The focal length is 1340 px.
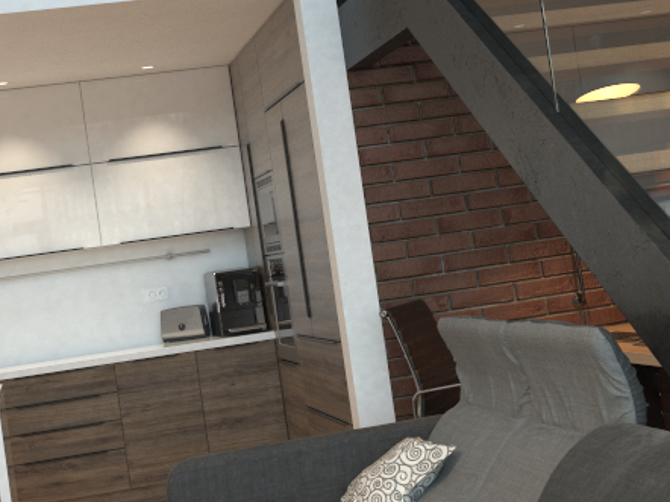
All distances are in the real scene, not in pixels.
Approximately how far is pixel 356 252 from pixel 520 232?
74 centimetres

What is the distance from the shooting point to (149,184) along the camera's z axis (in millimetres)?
7632

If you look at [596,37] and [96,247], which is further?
[96,247]

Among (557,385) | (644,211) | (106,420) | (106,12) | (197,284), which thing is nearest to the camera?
(644,211)

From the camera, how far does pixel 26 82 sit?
7.34 m

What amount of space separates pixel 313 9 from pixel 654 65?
2.80 m

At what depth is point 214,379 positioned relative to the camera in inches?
292

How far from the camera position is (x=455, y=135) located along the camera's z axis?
587 centimetres

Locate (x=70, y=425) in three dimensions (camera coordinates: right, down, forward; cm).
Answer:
(-143, 94, 724)

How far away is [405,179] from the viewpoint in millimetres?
5812

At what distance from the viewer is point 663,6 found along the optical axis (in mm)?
3053

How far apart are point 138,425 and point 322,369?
1.46 meters

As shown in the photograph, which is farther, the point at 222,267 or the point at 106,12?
the point at 222,267

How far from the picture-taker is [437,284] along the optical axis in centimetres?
582

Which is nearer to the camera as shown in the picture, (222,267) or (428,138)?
(428,138)

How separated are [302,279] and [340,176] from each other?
0.85 meters

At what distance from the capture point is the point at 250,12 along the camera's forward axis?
6242 millimetres

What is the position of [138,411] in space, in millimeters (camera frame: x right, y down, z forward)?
(-1072, 877, 7319)

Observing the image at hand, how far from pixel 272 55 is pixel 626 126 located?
3.38 metres

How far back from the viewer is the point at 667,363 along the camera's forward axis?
319cm

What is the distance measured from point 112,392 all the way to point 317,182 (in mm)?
2115

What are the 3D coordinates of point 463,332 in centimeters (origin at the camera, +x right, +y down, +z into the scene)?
(39, 25, 416)

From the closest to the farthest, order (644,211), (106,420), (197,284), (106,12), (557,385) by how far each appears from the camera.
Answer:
(644,211)
(557,385)
(106,12)
(106,420)
(197,284)
